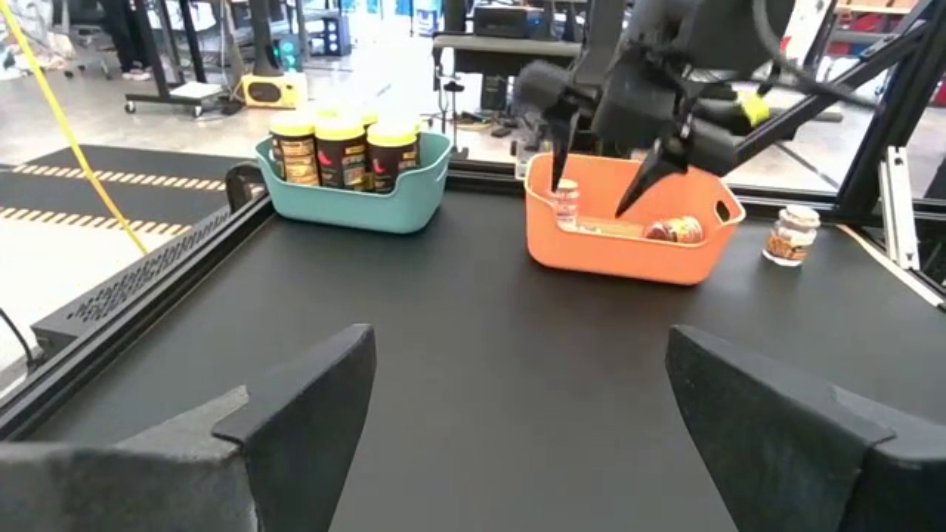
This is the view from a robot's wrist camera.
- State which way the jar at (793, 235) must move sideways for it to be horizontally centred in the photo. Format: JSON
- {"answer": "left"}
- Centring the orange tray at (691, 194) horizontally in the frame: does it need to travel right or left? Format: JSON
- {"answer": "left"}
